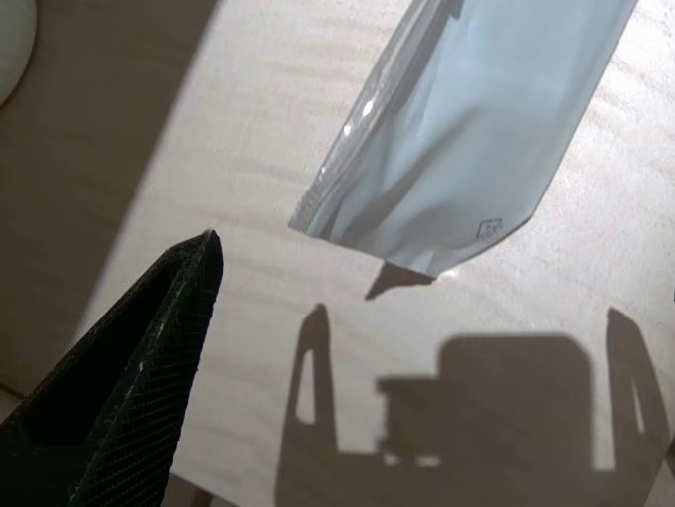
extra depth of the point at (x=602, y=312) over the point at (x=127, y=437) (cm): 11.5
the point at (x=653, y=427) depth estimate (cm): 19.4
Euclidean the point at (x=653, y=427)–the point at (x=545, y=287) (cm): 5.6
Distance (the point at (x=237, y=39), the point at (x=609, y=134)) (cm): 13.4
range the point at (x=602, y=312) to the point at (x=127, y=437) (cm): 16.1
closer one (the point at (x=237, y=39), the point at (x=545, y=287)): point at (x=545, y=287)
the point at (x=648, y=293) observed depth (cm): 19.7
